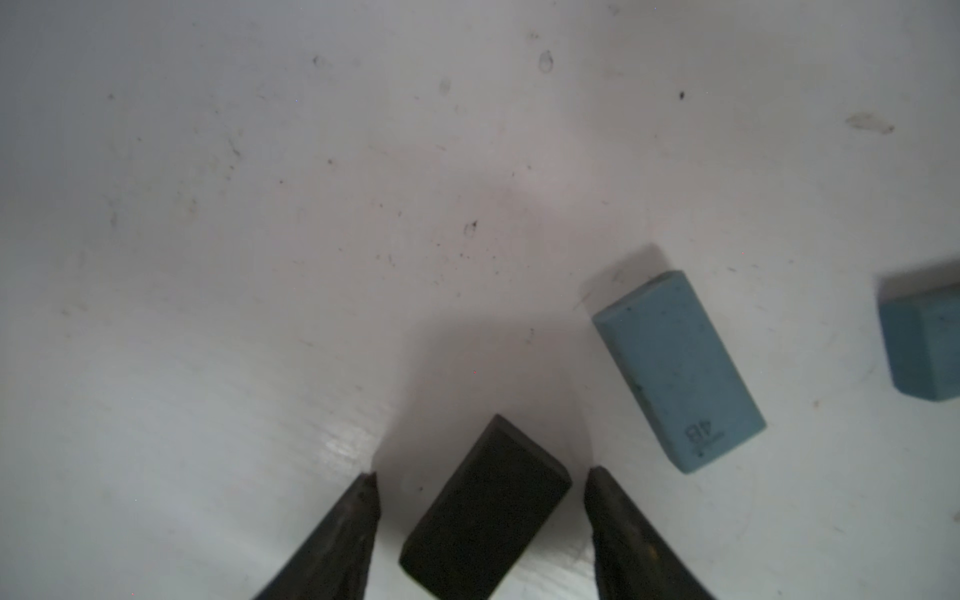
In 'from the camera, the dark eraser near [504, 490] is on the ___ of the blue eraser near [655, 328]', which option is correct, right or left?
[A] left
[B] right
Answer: A
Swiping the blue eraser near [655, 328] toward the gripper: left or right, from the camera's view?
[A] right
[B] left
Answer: B
